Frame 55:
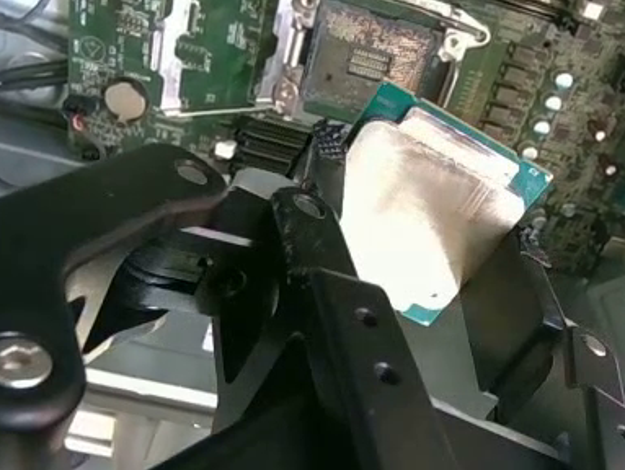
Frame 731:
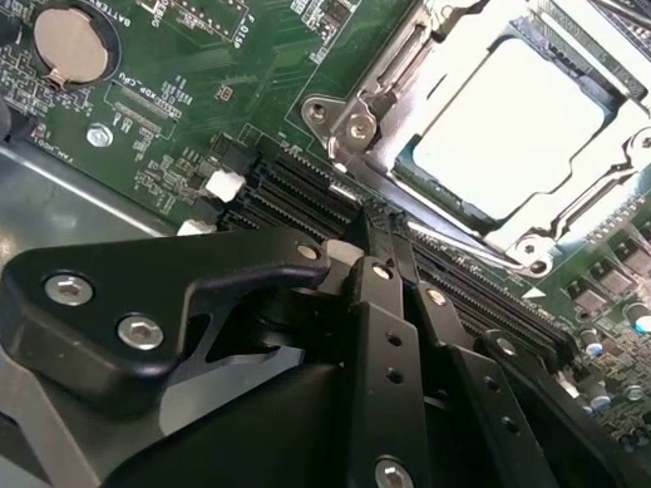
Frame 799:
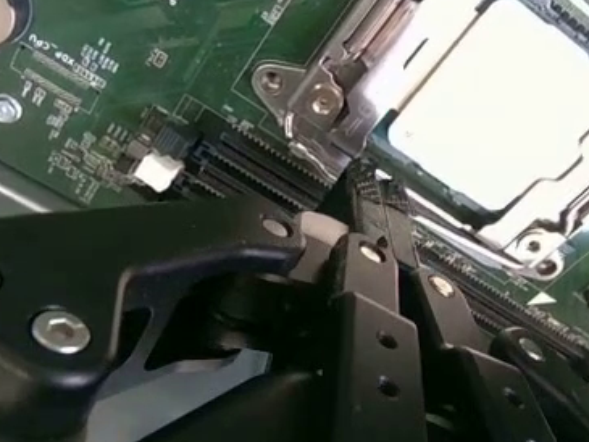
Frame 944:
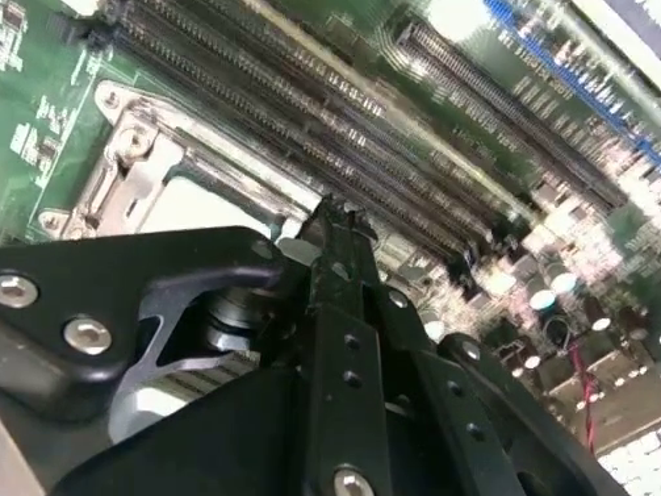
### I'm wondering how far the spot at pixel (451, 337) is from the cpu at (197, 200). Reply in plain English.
A string stretched from the cpu at (197, 200) to the spot at pixel (451, 337) would measure 0.093 metres.

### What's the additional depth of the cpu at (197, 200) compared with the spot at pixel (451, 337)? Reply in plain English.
The depth of the cpu at (197, 200) minus the depth of the spot at pixel (451, 337) comes out to 0.049 metres.

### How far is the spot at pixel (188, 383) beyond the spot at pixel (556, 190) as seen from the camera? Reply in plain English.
The extra depth of the spot at pixel (188, 383) over the spot at pixel (556, 190) is 0.059 metres.

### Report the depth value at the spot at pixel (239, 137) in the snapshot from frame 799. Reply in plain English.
The camera is separated from the spot at pixel (239, 137) in the snapshot from frame 799 by 0.164 metres.

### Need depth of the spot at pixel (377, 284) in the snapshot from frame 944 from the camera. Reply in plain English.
In camera coordinates, the spot at pixel (377, 284) in the snapshot from frame 944 has a depth of 0.128 metres.

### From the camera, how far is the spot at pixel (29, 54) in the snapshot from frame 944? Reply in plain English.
The camera is separated from the spot at pixel (29, 54) in the snapshot from frame 944 by 0.150 metres.

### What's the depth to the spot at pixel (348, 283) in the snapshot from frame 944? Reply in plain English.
Along the camera's viewing axis, the spot at pixel (348, 283) in the snapshot from frame 944 is 0.118 metres out.

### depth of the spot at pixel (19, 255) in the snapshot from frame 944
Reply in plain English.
Measured from the camera, the spot at pixel (19, 255) in the snapshot from frame 944 is 0.074 metres away.

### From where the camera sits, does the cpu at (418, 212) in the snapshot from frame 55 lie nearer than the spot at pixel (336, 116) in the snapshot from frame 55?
yes

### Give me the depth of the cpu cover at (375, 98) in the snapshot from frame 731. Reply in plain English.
The distance from the camera to the cpu cover at (375, 98) in the snapshot from frame 731 is 0.142 metres.

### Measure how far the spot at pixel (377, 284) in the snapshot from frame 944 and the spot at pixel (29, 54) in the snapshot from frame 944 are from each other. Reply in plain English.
The vector from the spot at pixel (377, 284) in the snapshot from frame 944 to the spot at pixel (29, 54) in the snapshot from frame 944 has a length of 0.122 metres.

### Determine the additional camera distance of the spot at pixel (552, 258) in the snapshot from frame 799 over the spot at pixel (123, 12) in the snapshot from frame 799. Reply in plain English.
Behind the spot at pixel (123, 12) in the snapshot from frame 799, at a greater camera distance, sits the spot at pixel (552, 258) in the snapshot from frame 799, by 0.026 metres.

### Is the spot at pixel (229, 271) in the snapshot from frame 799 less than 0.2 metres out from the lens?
yes

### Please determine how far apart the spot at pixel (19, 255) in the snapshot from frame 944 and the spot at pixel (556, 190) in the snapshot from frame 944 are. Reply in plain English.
The direct distance between the spot at pixel (19, 255) in the snapshot from frame 944 and the spot at pixel (556, 190) in the snapshot from frame 944 works out to 0.155 metres.

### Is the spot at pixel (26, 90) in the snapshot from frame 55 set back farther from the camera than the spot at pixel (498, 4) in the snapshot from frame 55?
yes

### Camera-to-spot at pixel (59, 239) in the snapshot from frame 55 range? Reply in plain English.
From the lens, the spot at pixel (59, 239) in the snapshot from frame 55 is about 0.080 metres away.

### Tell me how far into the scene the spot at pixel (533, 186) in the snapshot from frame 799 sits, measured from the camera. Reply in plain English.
The distance between the lens and the spot at pixel (533, 186) in the snapshot from frame 799 is 0.160 metres.

